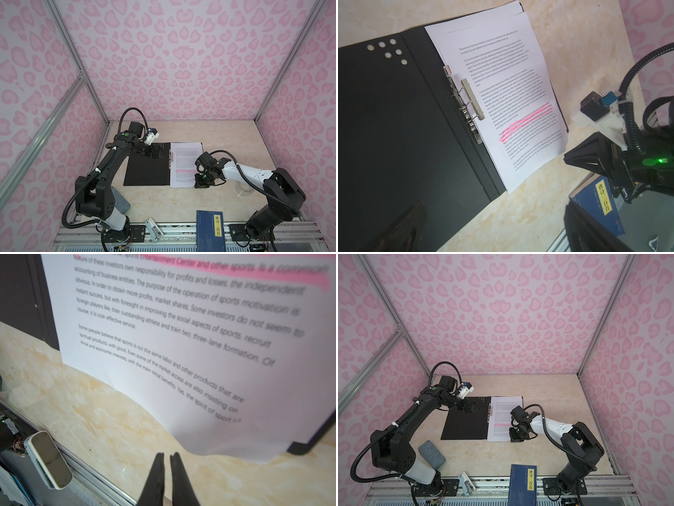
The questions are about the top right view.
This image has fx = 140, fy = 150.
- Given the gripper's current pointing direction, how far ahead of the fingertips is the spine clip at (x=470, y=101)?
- 177 mm
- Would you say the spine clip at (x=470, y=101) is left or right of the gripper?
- left
